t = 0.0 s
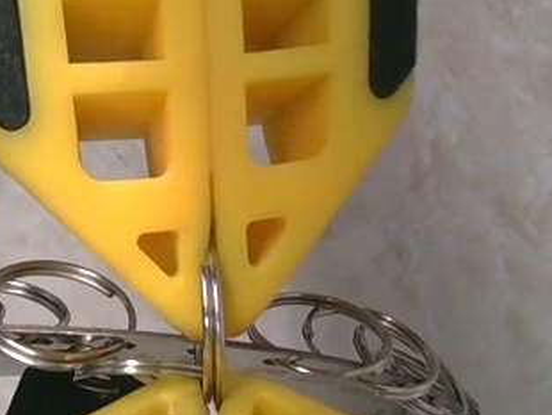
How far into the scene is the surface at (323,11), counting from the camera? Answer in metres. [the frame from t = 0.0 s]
Roughly 0.083 metres.
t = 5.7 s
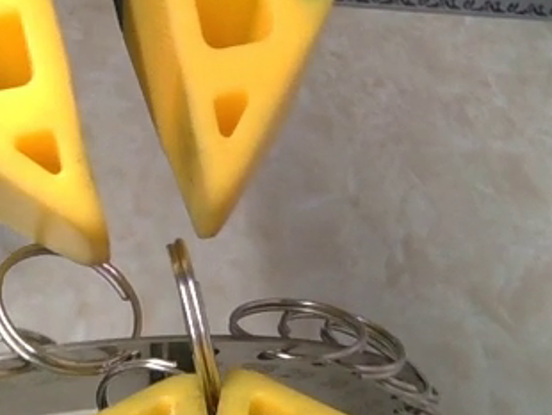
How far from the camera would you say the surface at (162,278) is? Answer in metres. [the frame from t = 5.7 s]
Roughly 0.482 metres from the viewpoint.
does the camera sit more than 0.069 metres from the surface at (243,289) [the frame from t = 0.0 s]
Yes
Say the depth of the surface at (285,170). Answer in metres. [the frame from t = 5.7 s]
0.568 metres.
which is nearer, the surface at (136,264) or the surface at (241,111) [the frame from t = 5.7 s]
The surface at (241,111), I think.
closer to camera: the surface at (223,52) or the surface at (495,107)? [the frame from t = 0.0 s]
Looks like the surface at (223,52).
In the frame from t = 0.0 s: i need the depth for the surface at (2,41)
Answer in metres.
The surface at (2,41) sits about 0.071 metres away.
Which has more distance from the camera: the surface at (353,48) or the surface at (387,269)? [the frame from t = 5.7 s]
I think the surface at (353,48).
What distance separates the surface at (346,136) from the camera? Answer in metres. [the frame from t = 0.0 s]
Roughly 0.086 metres from the viewpoint.
